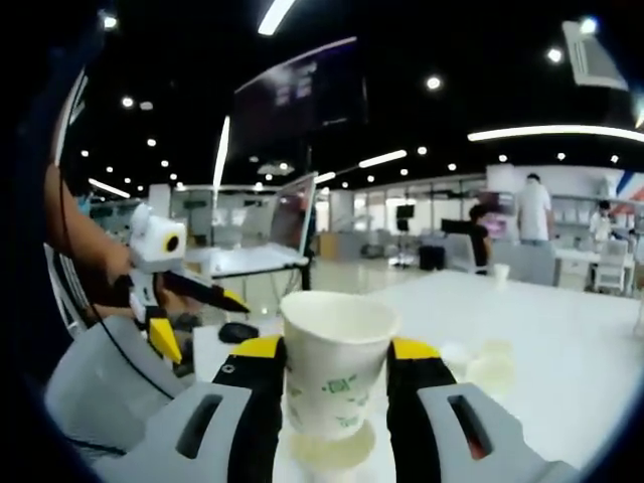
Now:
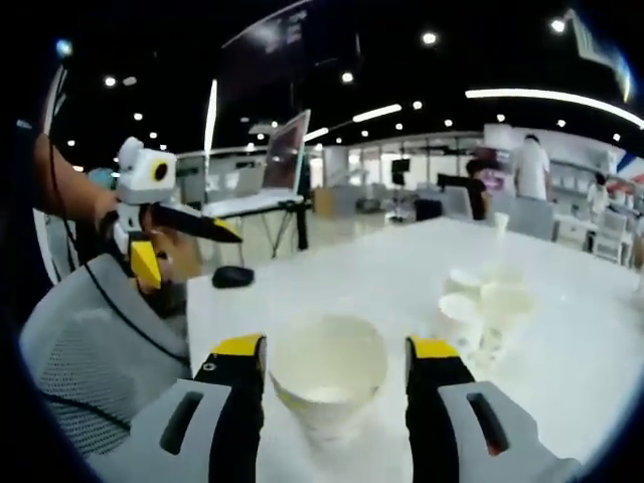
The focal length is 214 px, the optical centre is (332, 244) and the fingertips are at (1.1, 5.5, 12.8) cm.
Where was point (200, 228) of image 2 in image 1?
[211, 297]
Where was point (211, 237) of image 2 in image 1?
[222, 306]
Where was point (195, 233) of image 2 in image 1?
[206, 302]
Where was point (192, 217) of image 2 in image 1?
[203, 287]
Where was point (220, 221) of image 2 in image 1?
[230, 290]
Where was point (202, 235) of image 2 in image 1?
[213, 304]
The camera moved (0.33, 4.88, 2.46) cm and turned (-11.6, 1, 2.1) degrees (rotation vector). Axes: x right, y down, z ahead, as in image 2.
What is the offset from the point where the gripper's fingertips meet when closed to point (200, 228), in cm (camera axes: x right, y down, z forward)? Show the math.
Same point in image 1: (211, 297)
Lens distortion: too large to triangulate
Depth ≈ 25.6 cm
Right of the camera ≈ -18.3 cm
Down from the camera ≈ -2.2 cm
Offset = (right, down, depth) - fingertips = (-18.3, -2.2, 25.6) - (1.1, 5.5, 12.8) = (-19.4, -7.7, 12.8) cm
Would closing now pinch that exact spot? no
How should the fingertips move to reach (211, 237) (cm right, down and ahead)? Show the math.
Same point in image 1: (222, 306)
Lens distortion: too large to triangulate
Depth ≈ 26.8 cm
Right of the camera ≈ -17.1 cm
Down from the camera ≈ -1.0 cm
Offset = (right, down, depth) - fingertips = (-17.1, -1.0, 26.8) - (1.1, 5.5, 12.8) = (-18.2, -6.5, 14.0) cm
Would closing now pinch that exact spot? no
